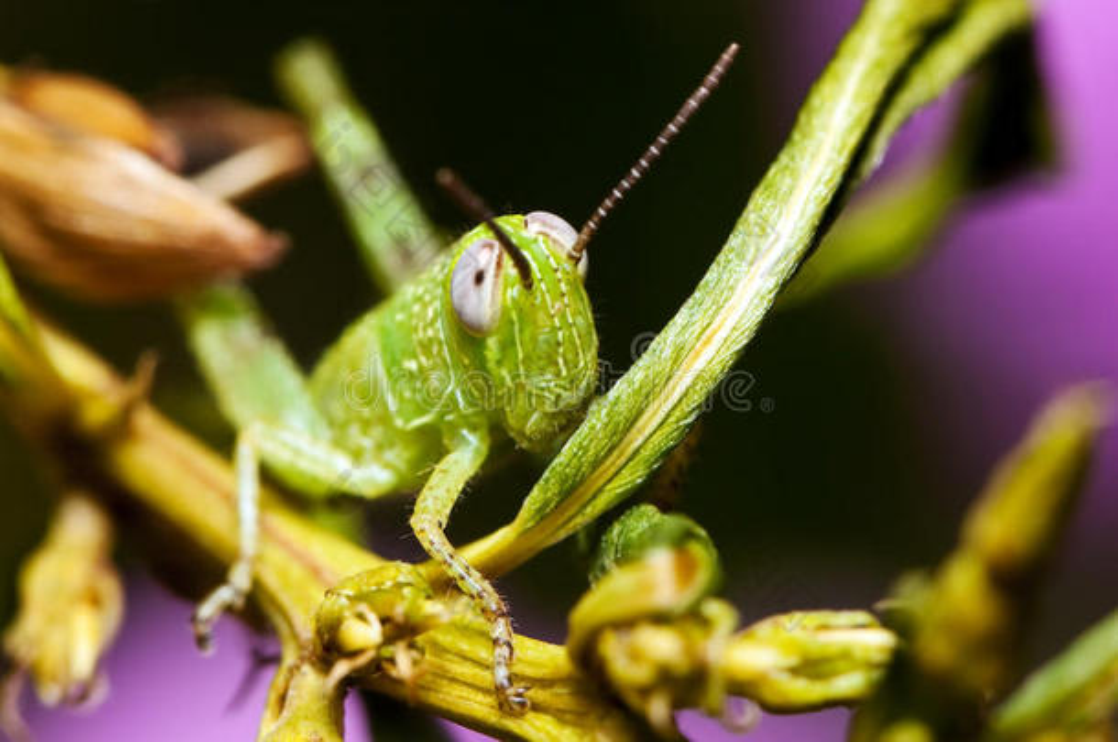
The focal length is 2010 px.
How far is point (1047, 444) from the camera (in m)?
0.030
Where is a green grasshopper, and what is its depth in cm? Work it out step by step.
Pixel: (442, 387)
Endpoints: (206, 645), (734, 46)
Apparent size = sqrt((734 - 206)^2 + (645 - 46)^2) = 798 px
Actual size ≈ 2.0 cm
Depth = focal length * actual size / apparent size = 2010 * 2.0 / 798 = 5.0 cm
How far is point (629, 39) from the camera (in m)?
0.058
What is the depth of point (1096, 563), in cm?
6.2
